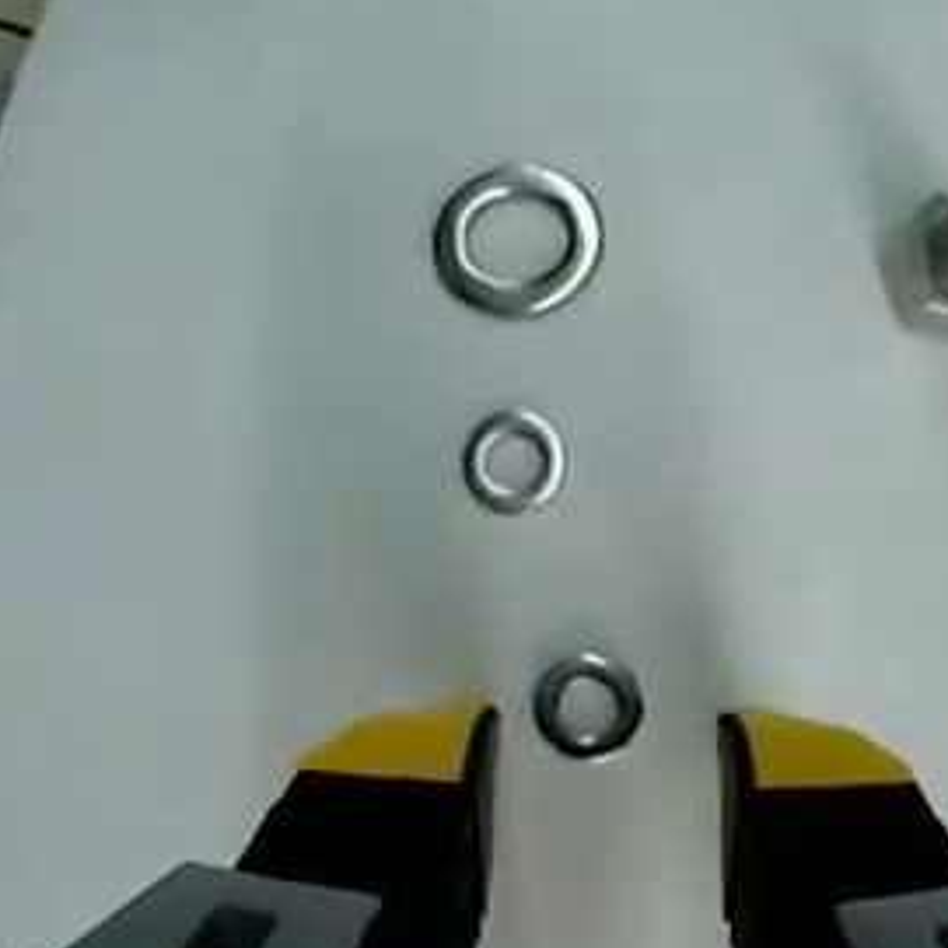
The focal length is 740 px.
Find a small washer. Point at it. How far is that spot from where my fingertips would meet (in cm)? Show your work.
Where the fingertips would meet: at (598, 733), depth ≈ 12.5 cm
Small washer: at (515, 299), depth ≈ 14.6 cm
Forward = object depth − fingertip depth = 14.6 − 12.5 = 2.1 cm
Right of the fingertips ≈ -1.6 cm
Down from the fingertips ≈ -8.1 cm
Total distance = √(forward² + right² + down²) = √(2.1² + (-1.6)² + (-8.1)²) = 8.5 cm
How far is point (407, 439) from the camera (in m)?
0.138
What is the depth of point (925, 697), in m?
0.120
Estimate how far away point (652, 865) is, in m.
0.112
